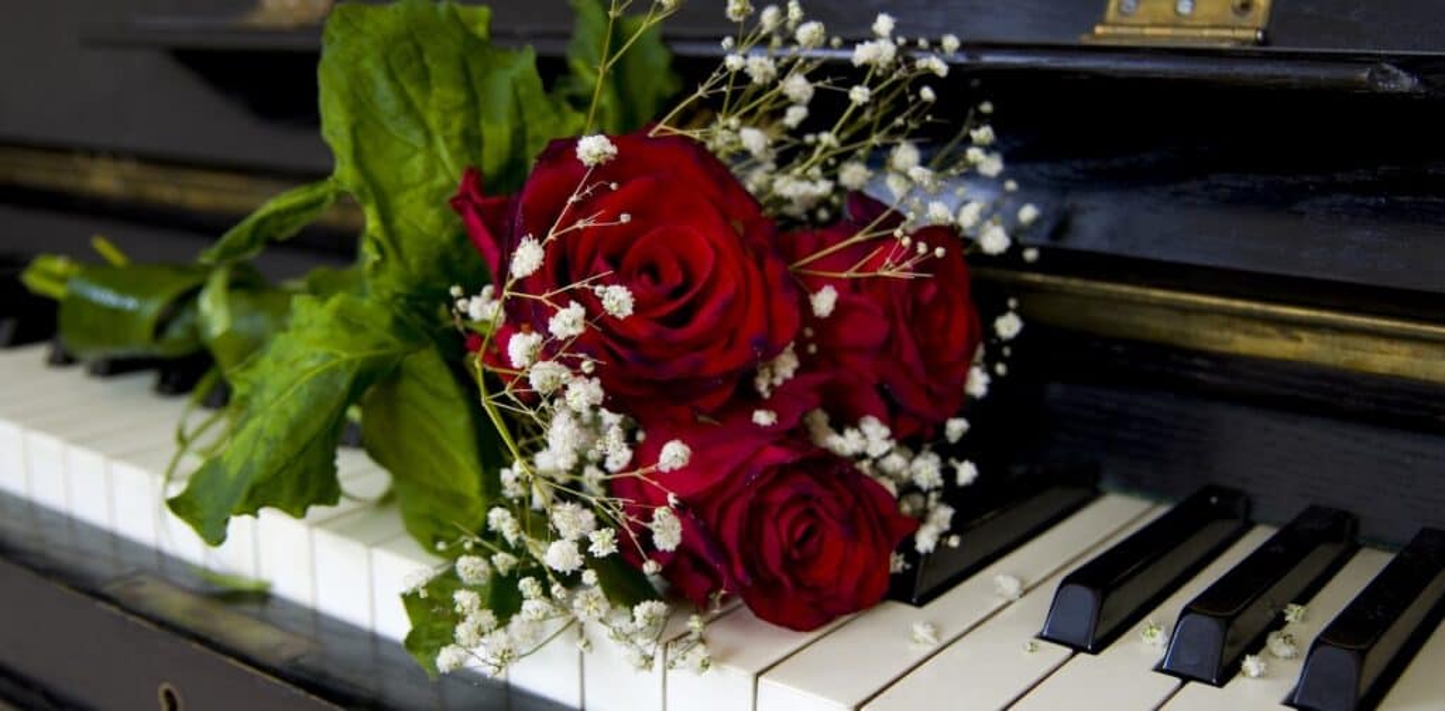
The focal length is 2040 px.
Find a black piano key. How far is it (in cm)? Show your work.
Pixel: (996, 528)
Opposite edges: (889, 596), (1091, 470)
Apparent size = √((1091 - 889)² + (596 - 470)²) = 238 px
True size ≈ 6.3 cm
Depth = focal length × true size / apparent size = 2040 × 6.3 / 238 = 54.0 cm
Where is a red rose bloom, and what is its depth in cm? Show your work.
Pixel: (659, 263)
Opposite edges: (529, 177), (772, 356)
Apparent size = √((772 - 529)² + (356 - 177)²) = 302 px
True size ≈ 7.0 cm
Depth = focal length × true size / apparent size = 2040 × 7.0 / 302 = 47.3 cm
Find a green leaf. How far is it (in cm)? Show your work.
Pixel: (294, 412)
Opposite edges: (201, 536), (374, 302)
Apparent size = √((374 - 201)² + (536 - 302)²) = 291 px
True size ≈ 7.4 cm
Depth = focal length × true size / apparent size = 2040 × 7.4 / 291 = 51.9 cm
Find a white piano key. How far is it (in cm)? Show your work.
Pixel: (298, 532)
Opposite edges: (267, 581), (370, 462)
Apparent size = √((370 - 267)² + (581 - 462)²) = 157 px
True size ≈ 4.4 cm
Depth = focal length × true size / apparent size = 2040 × 4.4 / 157 = 57.2 cm
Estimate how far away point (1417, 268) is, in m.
0.519
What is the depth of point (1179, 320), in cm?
55.7
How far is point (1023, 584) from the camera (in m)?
0.512
